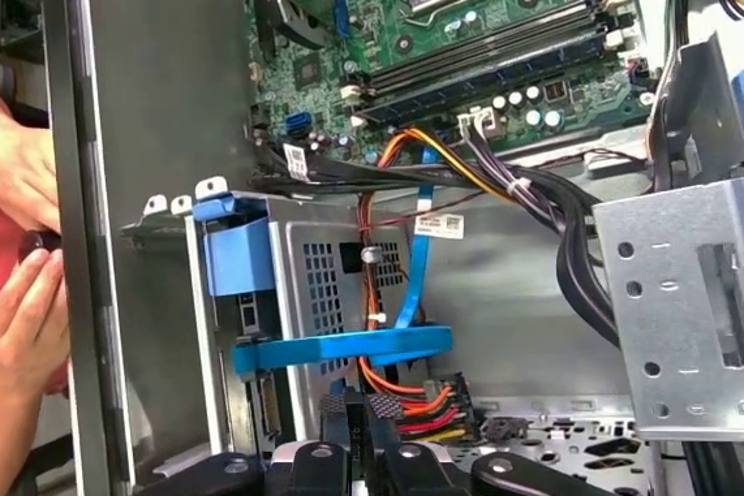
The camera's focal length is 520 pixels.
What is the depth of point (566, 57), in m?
0.265
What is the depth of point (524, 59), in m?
0.264
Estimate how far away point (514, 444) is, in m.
0.254
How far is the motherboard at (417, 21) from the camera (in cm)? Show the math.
Actual size: about 25.4 cm
Edges: (249, 36), (633, 2)
Apparent size = sqrt((633 - 249)^2 + (36 - 2)^2) = 386 px
Distance from the camera = focal length * actual size / apparent size = 520 * 25.4 / 386 = 34.2 cm
